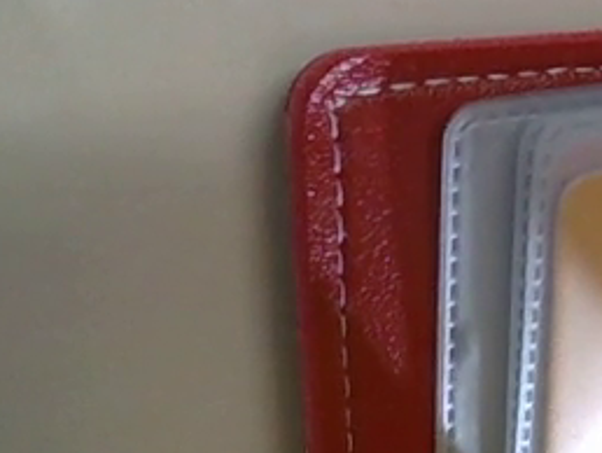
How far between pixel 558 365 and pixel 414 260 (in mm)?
20

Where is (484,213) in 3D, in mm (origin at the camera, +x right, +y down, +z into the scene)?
(16, -1, 78)

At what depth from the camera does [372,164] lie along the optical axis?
7.5 cm

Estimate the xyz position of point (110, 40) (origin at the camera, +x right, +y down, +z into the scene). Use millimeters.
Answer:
(-13, -13, 70)

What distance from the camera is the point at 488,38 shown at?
0.256 feet

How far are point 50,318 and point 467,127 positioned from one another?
1.42 inches

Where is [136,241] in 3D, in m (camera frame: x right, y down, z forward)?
(-0.013, 0.001, 0.076)

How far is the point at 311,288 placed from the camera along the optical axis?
0.255ft

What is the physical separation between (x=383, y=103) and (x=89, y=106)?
22 millimetres

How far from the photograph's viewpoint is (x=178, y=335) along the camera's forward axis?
3.14 inches

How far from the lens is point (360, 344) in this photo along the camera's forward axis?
7.9 centimetres

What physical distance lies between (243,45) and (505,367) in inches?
1.47

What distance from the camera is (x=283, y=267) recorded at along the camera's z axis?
3.18 inches

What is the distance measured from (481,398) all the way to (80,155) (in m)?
0.04

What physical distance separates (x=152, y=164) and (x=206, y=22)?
12mm

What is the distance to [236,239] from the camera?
0.258 feet

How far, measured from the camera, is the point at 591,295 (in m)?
0.08

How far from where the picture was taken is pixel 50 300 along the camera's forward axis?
0.248 ft
